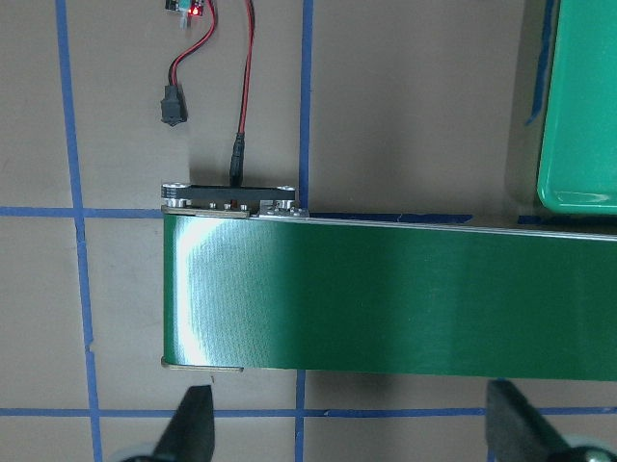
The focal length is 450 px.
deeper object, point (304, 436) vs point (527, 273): point (304, 436)
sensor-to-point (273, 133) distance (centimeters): 46.8
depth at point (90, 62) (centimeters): 44.6
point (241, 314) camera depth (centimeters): 42.9
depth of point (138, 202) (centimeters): 47.7
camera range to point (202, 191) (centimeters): 41.3
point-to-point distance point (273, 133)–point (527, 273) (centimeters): 29.0
